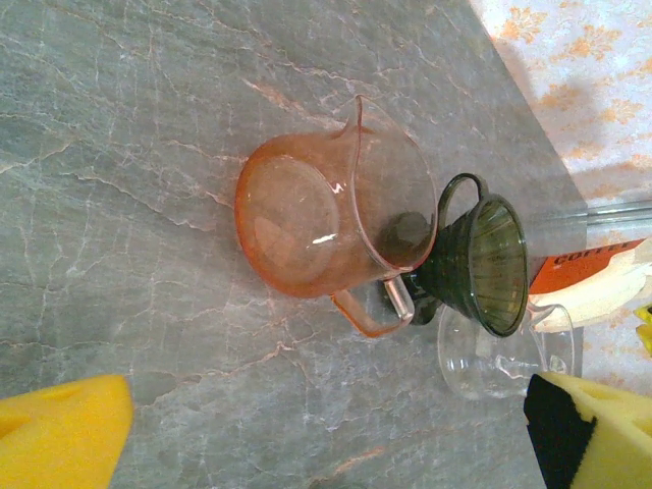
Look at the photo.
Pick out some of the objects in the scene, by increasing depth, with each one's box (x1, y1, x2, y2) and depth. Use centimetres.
orange glass pitcher: [235, 96, 437, 337]; 23.4 cm
dark green coffee dripper: [401, 173, 529, 337]; 34.0 cm

